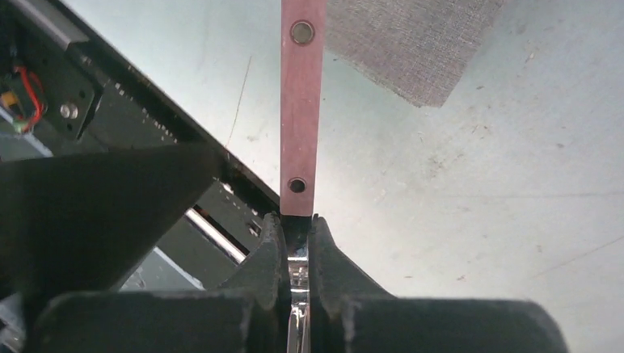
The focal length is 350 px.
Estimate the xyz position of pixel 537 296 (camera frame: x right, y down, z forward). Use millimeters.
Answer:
(169, 90, 261)

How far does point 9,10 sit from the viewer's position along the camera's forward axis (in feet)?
0.92

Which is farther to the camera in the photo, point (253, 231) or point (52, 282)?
point (253, 231)

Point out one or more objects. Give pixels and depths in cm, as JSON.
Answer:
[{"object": "flat pink handle", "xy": [301, 102], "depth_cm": 10.0}, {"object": "folded grey napkin", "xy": [411, 38], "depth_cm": 19.3}]

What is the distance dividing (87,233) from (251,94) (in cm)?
16.9

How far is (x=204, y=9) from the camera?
0.24 metres

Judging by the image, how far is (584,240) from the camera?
0.768 ft

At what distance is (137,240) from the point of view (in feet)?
0.37

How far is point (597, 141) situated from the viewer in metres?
0.21

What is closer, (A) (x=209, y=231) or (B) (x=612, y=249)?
(B) (x=612, y=249)

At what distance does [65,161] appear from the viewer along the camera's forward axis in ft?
0.38

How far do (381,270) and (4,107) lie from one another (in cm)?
39.3

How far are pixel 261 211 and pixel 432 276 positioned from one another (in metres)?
0.15

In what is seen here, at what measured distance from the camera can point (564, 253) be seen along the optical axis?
0.24 metres

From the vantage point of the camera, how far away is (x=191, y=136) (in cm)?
29.1

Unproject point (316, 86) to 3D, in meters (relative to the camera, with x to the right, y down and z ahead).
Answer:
(0.001, -0.025, 0.097)

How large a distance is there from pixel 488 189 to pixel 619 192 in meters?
0.07
